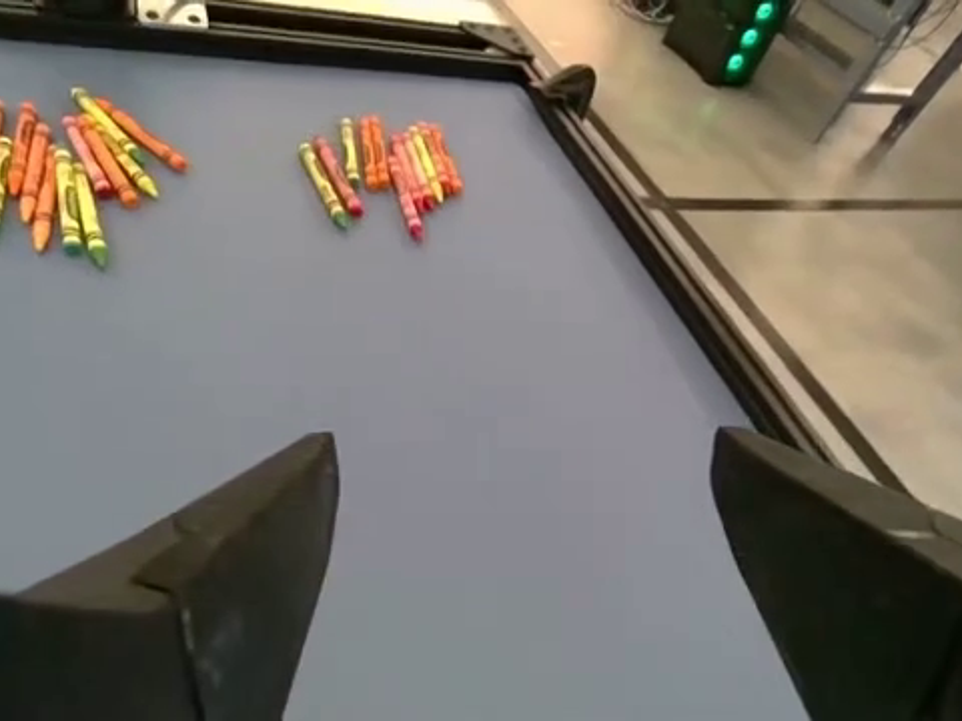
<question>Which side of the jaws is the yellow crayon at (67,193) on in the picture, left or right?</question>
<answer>Left.</answer>
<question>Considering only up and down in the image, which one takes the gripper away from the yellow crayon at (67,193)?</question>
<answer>Down.</answer>
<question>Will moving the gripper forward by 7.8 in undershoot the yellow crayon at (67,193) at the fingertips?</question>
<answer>Yes.</answer>
